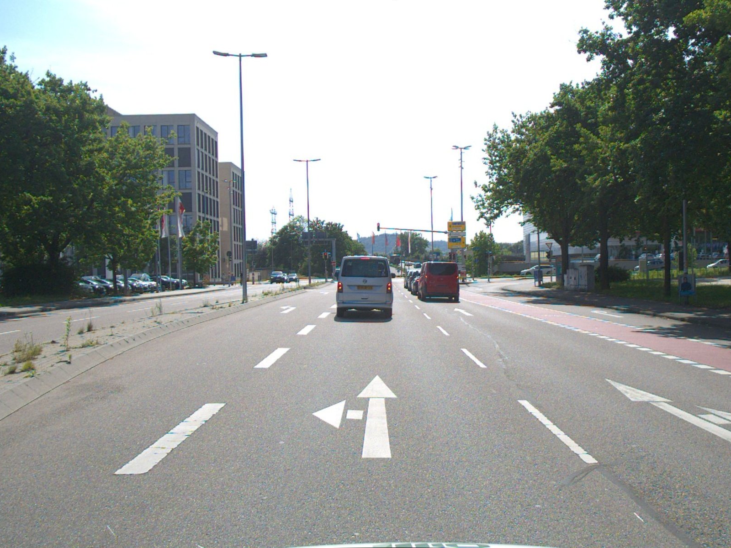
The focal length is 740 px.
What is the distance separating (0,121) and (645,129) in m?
28.2

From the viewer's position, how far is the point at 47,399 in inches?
341

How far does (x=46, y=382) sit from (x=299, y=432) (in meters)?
4.01

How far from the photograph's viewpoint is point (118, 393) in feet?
29.5

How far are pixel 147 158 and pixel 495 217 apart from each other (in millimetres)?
28162

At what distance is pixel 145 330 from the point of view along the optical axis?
1599 centimetres

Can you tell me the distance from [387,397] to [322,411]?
3.72 feet

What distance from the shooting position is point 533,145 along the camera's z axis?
4416 cm

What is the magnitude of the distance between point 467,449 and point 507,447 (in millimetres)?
345

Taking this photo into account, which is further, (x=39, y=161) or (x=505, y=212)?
(x=505, y=212)

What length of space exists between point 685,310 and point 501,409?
2114cm

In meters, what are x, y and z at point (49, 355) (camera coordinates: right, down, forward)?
(-4.49, 1.11, 10.66)

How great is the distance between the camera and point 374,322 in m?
21.5

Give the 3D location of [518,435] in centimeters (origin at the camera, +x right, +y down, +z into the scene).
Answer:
(141, 142, 675)

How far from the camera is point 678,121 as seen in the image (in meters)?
23.5

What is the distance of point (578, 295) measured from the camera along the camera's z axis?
41.0m

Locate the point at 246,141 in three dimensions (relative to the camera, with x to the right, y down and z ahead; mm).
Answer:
(-5261, -5575, 32698)

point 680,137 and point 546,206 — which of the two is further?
point 546,206

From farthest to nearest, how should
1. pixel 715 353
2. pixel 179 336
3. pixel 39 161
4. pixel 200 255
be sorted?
pixel 200 255 → pixel 39 161 → pixel 179 336 → pixel 715 353

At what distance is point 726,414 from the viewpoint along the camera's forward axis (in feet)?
25.9

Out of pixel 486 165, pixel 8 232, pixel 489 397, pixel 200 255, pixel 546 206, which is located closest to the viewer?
pixel 489 397

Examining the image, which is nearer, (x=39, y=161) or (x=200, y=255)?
(x=39, y=161)

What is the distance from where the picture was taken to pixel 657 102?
29025 mm
